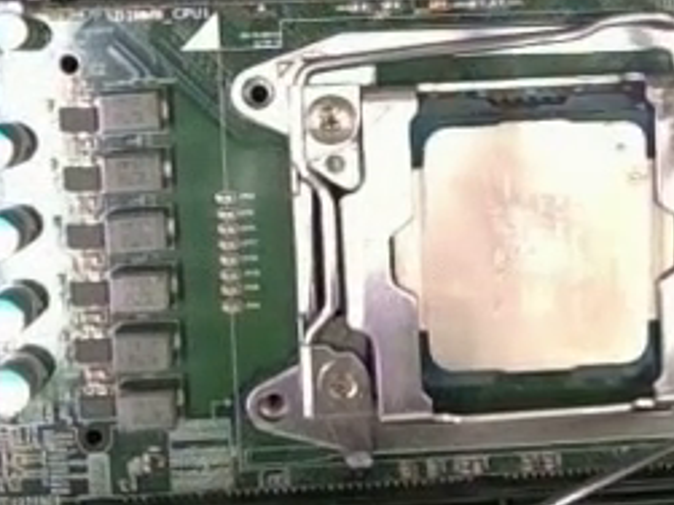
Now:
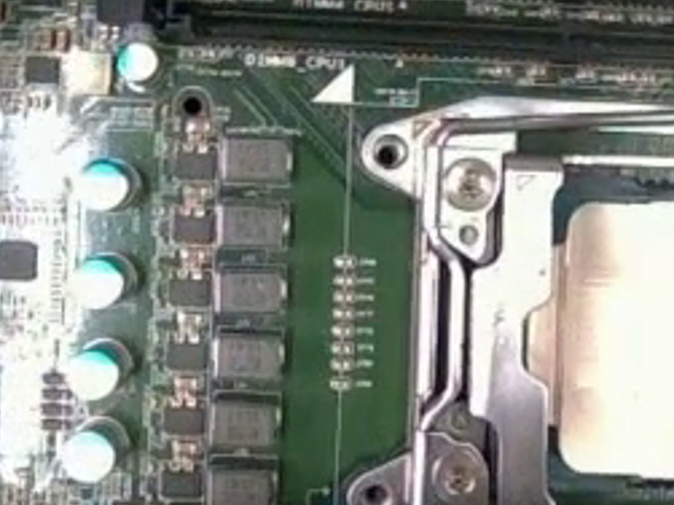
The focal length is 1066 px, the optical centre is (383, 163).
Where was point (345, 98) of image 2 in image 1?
[212, 44]
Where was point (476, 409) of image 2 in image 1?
[354, 322]
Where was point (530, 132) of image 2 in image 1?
[387, 65]
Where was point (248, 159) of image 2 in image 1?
[123, 112]
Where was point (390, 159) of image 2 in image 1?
[259, 99]
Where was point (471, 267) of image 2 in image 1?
[339, 194]
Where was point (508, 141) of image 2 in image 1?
[366, 74]
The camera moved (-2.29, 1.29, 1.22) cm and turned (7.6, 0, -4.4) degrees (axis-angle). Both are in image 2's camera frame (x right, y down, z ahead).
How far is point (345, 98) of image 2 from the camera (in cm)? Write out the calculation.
In image 1: (212, 44)
Lens distortion: small
Corrected for the turn = (212, 44) rotated by (-7.6, 0, 4.4) degrees = (217, 173)
Parallax in x = 217 - 345 = -128 px
Pixels from centre = 217 - 383 = -166 px
Depth = (focal length · move right - pixels from centre · move ahead) / parallax = (1066 · (-2.29) - (-166) · 1.22) / (-128) = (-2441.14 - (-202.52)) / (-128) = -2238.62 / (-128) = 17.5 cm
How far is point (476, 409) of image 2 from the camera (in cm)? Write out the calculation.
In image 1: (354, 322)
Lens distortion: small
Corrected for the turn = (354, 322) rotated by (-7.6, 0, 4.4) degrees = (335, 467)
Parallax in x = 335 - 476 = -141 px
Pixels from centre = 335 - 383 = -48 px
Depth = (focal length · move right - pixels from centre · move ahead) / parallax = (1066 · (-2.29) - (-48) · 1.22) / (-141) = (-2441.14 - (-58.56)) / (-141) = -2382.58 / (-141) = 16.9 cm
